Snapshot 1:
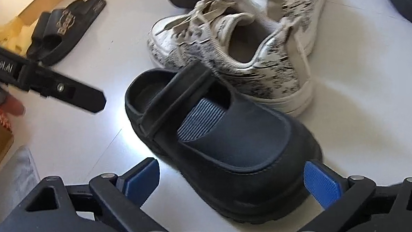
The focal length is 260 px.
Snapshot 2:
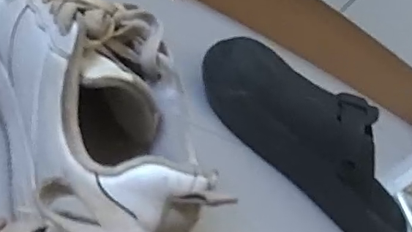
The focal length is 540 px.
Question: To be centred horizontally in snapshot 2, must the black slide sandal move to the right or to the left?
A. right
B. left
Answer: B

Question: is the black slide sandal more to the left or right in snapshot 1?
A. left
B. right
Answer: A

